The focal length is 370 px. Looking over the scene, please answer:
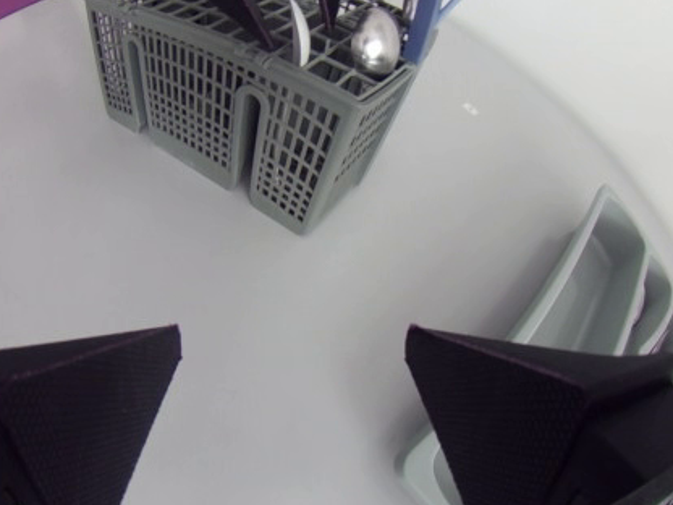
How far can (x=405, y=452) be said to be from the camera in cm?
17.1

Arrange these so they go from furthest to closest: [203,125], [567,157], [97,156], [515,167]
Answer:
[567,157] > [515,167] > [97,156] > [203,125]

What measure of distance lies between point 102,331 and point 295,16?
0.198 m

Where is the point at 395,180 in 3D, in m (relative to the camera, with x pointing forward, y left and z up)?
(0.304, -0.050, 0.060)

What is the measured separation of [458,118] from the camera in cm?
38.5

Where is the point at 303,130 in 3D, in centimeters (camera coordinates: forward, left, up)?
(18.1, 1.6, 6.2)

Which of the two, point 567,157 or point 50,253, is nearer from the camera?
point 50,253

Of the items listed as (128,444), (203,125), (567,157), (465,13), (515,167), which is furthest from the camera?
(465,13)

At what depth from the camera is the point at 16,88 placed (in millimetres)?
247

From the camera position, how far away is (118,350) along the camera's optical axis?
0.064 meters

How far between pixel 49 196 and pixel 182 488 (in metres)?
0.220

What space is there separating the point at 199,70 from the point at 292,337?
0.165 m

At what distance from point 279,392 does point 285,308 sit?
0.172 feet

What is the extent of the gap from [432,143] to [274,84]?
0.221 m

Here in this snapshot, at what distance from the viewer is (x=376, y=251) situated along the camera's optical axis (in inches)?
10.32

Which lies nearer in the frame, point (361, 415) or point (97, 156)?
point (361, 415)

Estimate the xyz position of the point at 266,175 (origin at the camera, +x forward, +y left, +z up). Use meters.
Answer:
(0.220, 0.043, 0.047)

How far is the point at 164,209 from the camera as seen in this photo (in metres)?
0.232

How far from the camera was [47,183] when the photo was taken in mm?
213

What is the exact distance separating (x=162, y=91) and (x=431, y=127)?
0.264m

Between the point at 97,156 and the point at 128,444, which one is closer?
the point at 128,444

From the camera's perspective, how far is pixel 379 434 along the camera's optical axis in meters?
0.200

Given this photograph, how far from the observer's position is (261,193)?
9.25 inches
